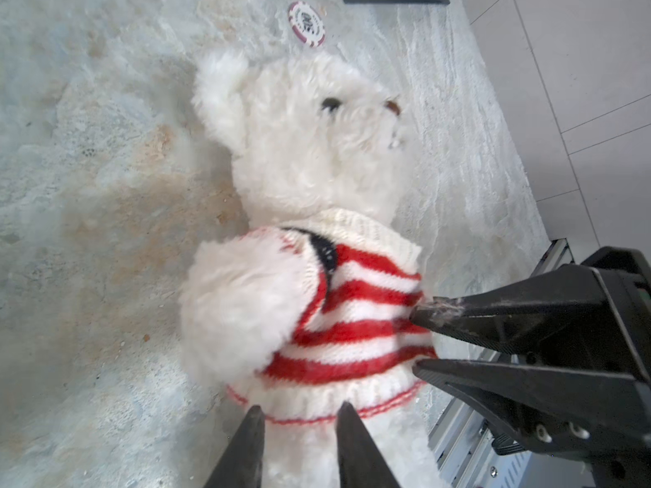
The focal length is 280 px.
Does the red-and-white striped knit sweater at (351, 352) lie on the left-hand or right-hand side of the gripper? Right
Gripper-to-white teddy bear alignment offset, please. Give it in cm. Right by 0.2 centimeters; up by 2.4 centimeters
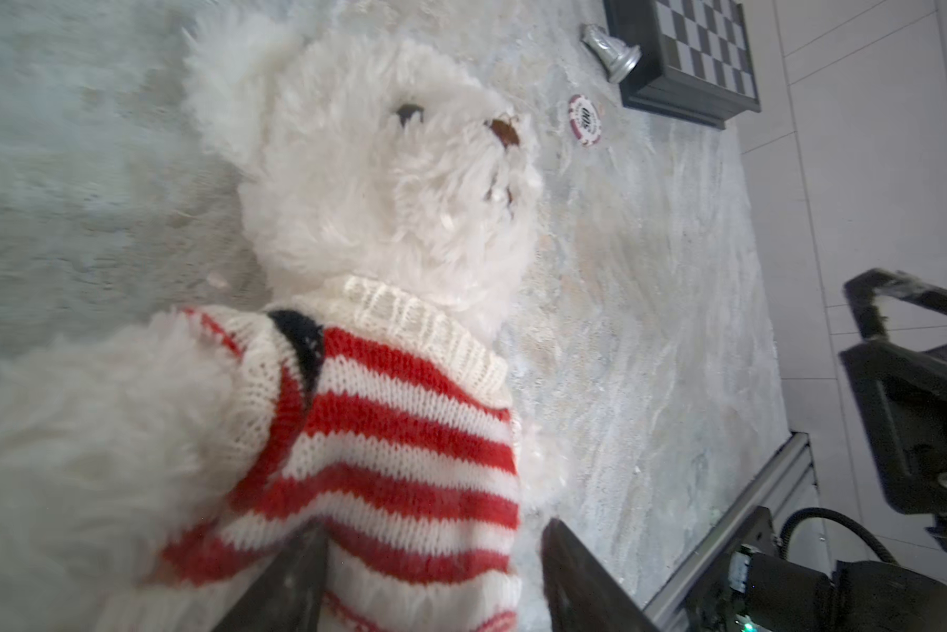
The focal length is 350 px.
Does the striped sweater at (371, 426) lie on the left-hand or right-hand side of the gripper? Left
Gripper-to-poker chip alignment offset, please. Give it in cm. Right by 13.6 centimeters; up by 10.6 centimeters
